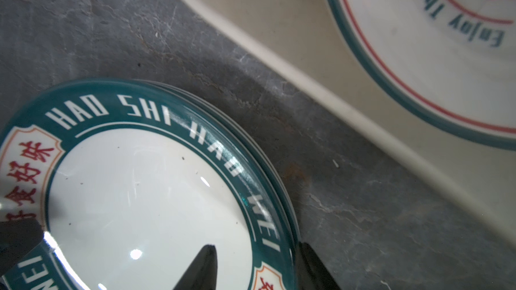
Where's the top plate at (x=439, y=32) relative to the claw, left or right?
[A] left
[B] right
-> B
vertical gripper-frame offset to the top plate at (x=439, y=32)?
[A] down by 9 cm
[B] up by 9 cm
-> B
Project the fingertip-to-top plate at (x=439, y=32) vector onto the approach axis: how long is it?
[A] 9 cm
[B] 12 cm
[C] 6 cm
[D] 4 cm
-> D
